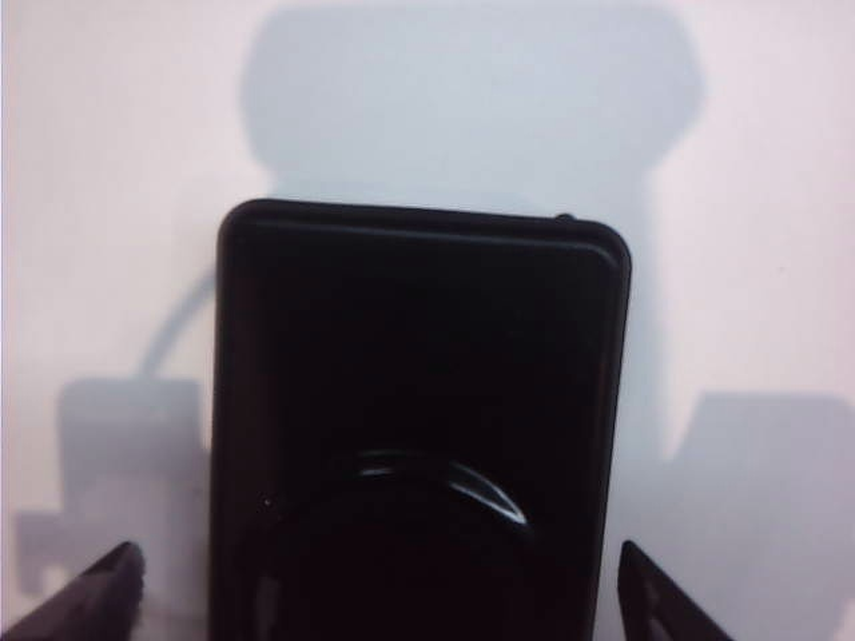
Query: Please check if the fingers are aligned to the power bank within 4 centimetres. True or false?
Result: true
Query: Give the depth of the power bank relative to the camera. Report lengths in cm. Write numbers in words.
Result: ten centimetres
